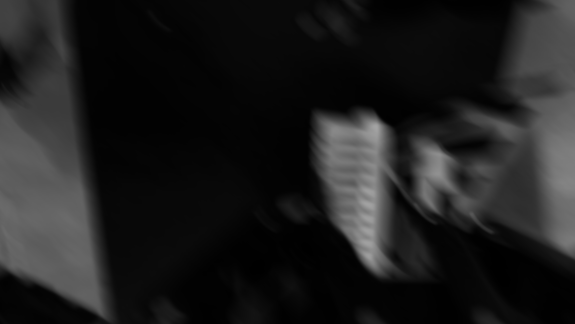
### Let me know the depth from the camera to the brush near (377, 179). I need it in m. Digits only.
0.157

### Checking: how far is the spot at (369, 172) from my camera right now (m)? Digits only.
0.158

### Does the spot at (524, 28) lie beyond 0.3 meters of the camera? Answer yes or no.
Yes.

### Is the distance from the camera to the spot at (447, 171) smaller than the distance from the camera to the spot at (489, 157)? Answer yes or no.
Yes.

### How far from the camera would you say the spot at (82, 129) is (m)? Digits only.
0.225

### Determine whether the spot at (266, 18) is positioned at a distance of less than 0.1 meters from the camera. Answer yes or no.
No.

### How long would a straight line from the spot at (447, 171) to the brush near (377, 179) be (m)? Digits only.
0.040

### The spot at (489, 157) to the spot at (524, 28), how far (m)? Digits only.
0.338

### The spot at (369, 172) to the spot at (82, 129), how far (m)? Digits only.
0.193

